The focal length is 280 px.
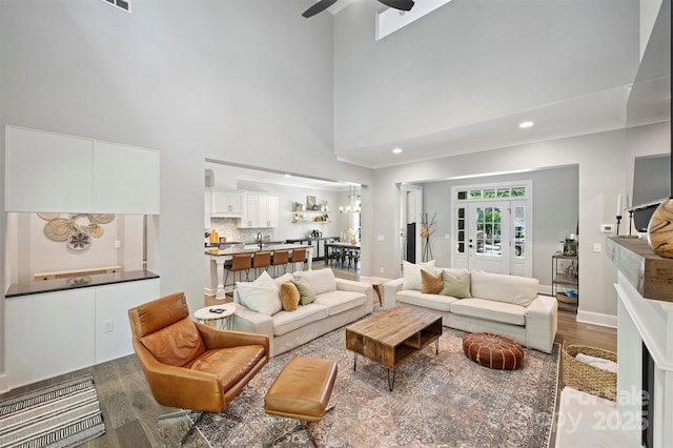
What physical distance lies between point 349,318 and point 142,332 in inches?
106

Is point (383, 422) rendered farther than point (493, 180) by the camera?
No

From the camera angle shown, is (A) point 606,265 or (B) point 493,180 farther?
(B) point 493,180

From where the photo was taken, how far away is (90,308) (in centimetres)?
301

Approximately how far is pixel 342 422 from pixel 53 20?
4662mm

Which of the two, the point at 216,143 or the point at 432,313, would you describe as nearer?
the point at 432,313

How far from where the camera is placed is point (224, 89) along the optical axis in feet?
13.6

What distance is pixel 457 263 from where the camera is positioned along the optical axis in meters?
7.02

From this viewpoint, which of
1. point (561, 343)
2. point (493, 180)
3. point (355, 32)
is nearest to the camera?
point (561, 343)

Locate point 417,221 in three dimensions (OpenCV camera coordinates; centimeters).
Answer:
(220, -7, 757)

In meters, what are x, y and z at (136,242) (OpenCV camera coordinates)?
(-3.84, 0.35, 5.37)

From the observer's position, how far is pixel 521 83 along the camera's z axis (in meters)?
3.48

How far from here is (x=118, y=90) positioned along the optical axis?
10.6ft

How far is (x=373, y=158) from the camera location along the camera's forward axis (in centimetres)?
602

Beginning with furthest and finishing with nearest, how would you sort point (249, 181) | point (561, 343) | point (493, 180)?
point (249, 181) > point (493, 180) > point (561, 343)

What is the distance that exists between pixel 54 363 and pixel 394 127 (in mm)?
5196

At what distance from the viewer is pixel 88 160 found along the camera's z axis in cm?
299

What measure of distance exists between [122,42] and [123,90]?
551 mm

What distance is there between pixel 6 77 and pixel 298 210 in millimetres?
8123

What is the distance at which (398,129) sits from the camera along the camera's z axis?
465cm

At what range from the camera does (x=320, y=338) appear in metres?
3.69

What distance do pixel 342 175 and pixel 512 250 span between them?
414 centimetres

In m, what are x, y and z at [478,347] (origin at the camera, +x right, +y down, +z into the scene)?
(1.52, 1.32, 2.98)
